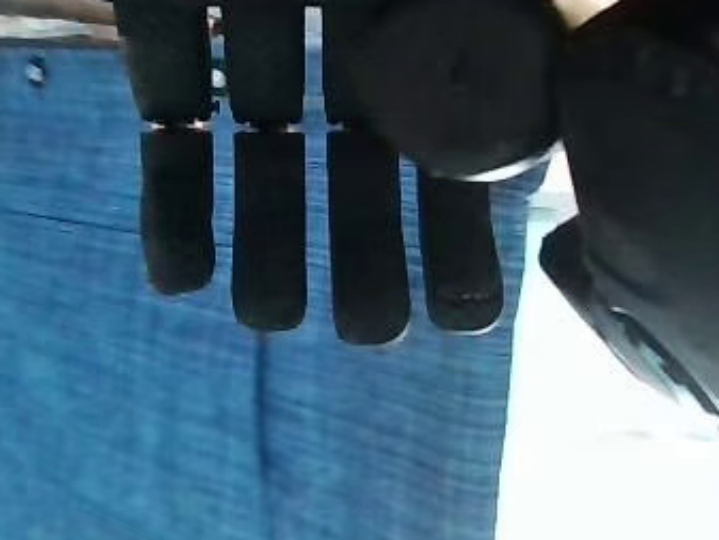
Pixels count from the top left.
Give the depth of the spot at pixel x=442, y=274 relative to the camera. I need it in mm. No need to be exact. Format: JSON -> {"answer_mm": 138}
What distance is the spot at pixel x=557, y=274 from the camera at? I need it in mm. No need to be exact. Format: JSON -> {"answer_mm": 91}
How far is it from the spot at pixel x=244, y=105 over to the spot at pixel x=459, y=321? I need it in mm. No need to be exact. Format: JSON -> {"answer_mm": 64}
